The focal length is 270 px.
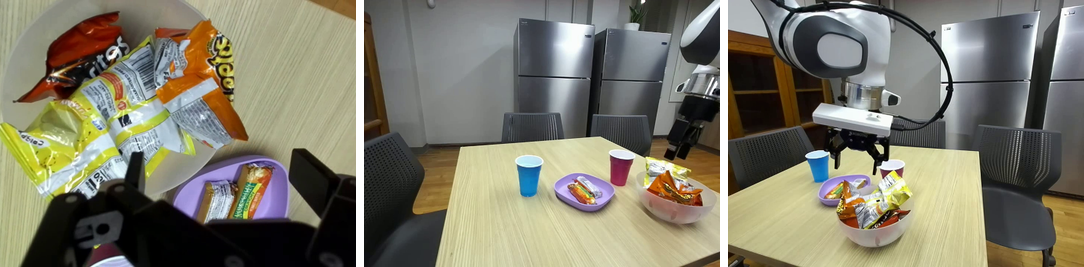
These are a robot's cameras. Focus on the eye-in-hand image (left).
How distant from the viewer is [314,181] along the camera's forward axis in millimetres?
135

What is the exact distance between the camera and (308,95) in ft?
1.27

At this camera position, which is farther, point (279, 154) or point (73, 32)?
point (279, 154)

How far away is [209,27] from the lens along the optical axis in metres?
0.19

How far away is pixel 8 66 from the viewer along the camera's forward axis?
194 millimetres

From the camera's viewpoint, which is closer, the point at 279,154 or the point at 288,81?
the point at 288,81

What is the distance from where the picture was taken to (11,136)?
7.25 inches

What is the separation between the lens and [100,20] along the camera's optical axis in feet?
0.77

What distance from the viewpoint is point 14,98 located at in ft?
0.70

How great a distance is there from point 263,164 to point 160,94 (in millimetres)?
242

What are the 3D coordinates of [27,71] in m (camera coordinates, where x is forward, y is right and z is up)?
(0.211, -0.121, 0.049)

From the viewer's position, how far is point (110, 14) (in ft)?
0.79

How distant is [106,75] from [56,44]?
0.154 ft

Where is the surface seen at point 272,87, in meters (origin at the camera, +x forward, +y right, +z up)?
(0.365, 0.125, 0.062)

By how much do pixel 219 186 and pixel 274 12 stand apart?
0.24 m

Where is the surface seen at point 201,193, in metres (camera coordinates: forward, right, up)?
(0.416, 0.036, -0.091)

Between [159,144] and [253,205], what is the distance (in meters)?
0.24

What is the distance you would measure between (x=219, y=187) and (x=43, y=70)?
0.925 feet

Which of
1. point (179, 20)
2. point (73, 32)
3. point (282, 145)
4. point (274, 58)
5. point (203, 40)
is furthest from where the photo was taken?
point (282, 145)

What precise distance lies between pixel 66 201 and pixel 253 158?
31.5 centimetres

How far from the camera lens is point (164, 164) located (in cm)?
30.0

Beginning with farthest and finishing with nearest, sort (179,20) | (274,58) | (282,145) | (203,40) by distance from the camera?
(282,145), (274,58), (179,20), (203,40)

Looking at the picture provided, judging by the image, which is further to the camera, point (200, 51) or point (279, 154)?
point (279, 154)
